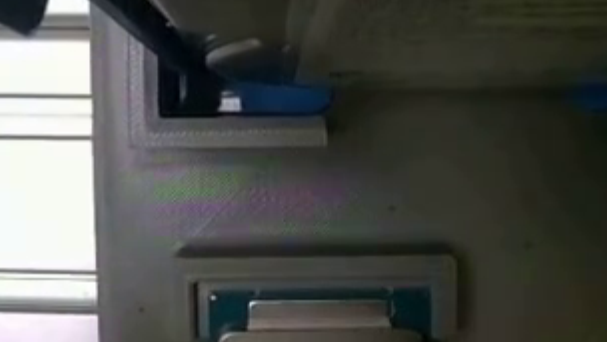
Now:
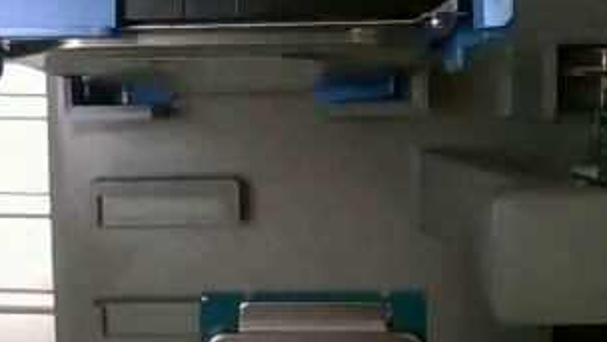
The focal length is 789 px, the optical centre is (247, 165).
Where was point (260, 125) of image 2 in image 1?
[475, 149]
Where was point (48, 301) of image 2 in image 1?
out of view
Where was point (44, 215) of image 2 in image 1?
[84, 304]
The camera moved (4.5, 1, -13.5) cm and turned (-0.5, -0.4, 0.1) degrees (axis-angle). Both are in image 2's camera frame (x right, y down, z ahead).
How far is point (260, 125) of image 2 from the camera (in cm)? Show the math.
Same point in image 1: (475, 149)
Lens distortion: small
With the camera's turn undone = (475, 149) rotated by (0.5, 0.4, -0.1) degrees = (481, 142)
Shift in x = 481 - 260 = 221 px
Pixels from centre = 481 - 247 = 234 px
Depth = (focal length × move right - pixels from centre × move ahead) / shift = (789 × 4.5 - 234 × (-13.5)) / 221 = (3550.5 - (-3159)) / 221 = 6709.5 / 221 = 30.4 cm
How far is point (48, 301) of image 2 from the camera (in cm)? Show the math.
Same point in image 1: out of view, so can't triangulate
Depth by eye ≈ 31.9 cm
